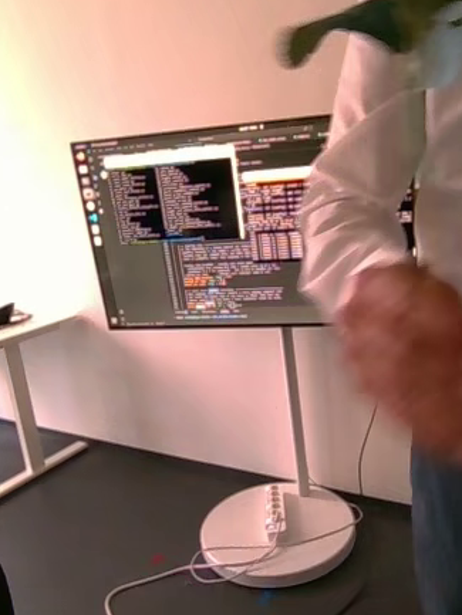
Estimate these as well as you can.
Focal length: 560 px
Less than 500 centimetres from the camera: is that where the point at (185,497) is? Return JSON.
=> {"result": true}
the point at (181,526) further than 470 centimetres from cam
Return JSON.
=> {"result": false}
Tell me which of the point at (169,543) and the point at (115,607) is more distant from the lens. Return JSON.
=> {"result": "point at (169,543)"}
